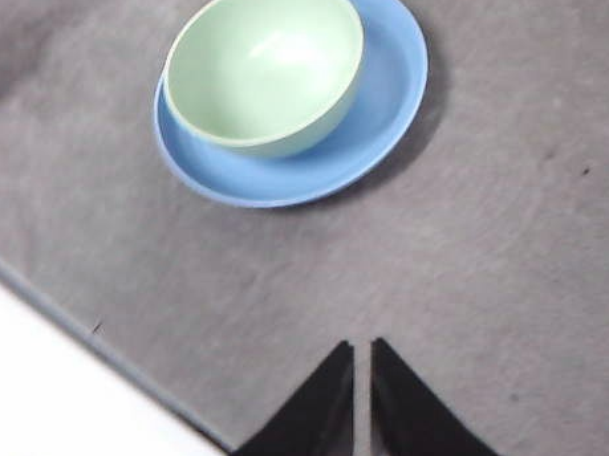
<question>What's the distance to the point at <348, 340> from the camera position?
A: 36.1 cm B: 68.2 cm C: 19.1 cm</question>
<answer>A</answer>
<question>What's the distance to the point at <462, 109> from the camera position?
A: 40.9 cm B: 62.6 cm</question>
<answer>A</answer>
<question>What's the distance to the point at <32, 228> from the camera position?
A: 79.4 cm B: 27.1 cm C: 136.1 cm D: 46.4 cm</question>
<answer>D</answer>
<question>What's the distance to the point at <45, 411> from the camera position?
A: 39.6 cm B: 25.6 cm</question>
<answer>A</answer>
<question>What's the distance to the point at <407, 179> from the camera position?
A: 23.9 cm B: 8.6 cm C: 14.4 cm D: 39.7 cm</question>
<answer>D</answer>
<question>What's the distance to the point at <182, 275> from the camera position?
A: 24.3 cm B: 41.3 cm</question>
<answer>B</answer>
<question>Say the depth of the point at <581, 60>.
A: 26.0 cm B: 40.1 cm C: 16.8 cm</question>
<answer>B</answer>
